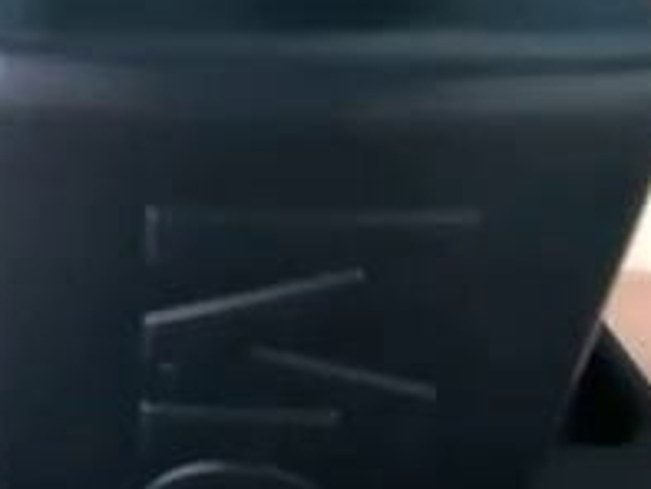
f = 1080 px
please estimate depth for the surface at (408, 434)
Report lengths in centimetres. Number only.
7

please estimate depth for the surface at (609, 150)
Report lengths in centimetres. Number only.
6

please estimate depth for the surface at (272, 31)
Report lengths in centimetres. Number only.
5

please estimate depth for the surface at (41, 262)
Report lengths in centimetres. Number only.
6

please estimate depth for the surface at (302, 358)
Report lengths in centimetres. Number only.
6

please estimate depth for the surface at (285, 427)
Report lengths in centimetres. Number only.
7

